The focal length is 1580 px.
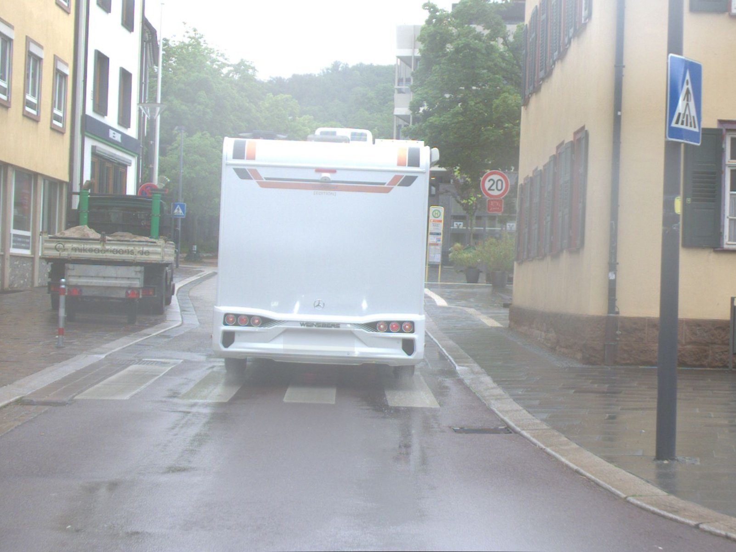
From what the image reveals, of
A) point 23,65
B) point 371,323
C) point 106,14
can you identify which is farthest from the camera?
point 106,14

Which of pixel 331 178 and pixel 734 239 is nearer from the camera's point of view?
pixel 331 178

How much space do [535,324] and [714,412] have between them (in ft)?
29.6

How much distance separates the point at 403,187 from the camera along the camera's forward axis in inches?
643

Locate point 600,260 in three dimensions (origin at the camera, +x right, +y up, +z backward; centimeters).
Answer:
(306, 21, -2068)

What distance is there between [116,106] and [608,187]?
98.2 ft

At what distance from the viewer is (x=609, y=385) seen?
20251 millimetres

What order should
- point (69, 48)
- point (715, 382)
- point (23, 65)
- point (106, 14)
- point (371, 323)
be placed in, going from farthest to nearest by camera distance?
point (106, 14) > point (69, 48) > point (23, 65) > point (715, 382) > point (371, 323)

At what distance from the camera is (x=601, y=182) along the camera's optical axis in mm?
20872

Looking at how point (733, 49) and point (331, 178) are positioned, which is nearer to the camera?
point (331, 178)

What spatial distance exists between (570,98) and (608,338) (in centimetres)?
644

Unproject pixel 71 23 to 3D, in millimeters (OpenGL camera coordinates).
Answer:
(-7895, 6693, -42107)

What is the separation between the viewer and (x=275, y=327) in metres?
16.2

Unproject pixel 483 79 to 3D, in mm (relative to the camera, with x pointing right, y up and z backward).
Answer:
(2723, 4608, -37170)

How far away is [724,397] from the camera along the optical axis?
795 inches

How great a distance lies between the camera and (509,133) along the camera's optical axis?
3684 centimetres

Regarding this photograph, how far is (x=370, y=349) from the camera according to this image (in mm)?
16312

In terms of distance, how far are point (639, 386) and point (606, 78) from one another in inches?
161

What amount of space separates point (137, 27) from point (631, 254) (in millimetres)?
32487

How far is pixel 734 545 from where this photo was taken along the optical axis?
319 inches

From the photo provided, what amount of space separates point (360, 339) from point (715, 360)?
5.94 metres

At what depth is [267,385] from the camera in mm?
17095

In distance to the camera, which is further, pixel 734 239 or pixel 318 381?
pixel 734 239
